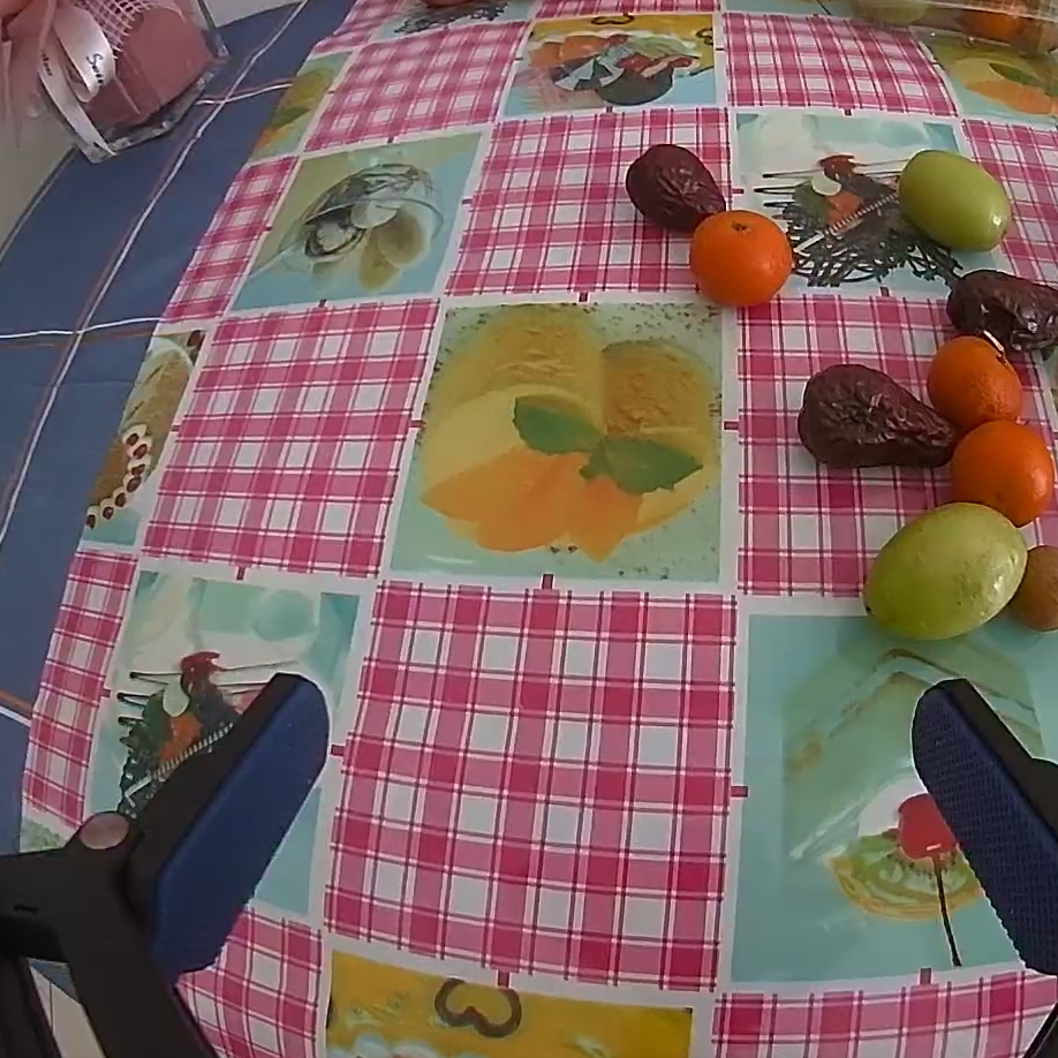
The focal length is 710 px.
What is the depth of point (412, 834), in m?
0.19
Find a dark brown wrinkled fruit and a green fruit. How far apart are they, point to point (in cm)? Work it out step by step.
Dark brown wrinkled fruit: at (862, 417), depth ≈ 20.7 cm
Green fruit: at (951, 568), depth ≈ 17.6 cm
Gap across the image ≈ 4.5 cm
Depth gap = 20.7 − 17.6 = 3.1 cm
Straight-line distance = √(gap across the image² + depth gap²) = √(4.5² + 3.1²) = 5.5 cm
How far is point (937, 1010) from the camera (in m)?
0.14
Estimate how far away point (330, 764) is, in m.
0.20
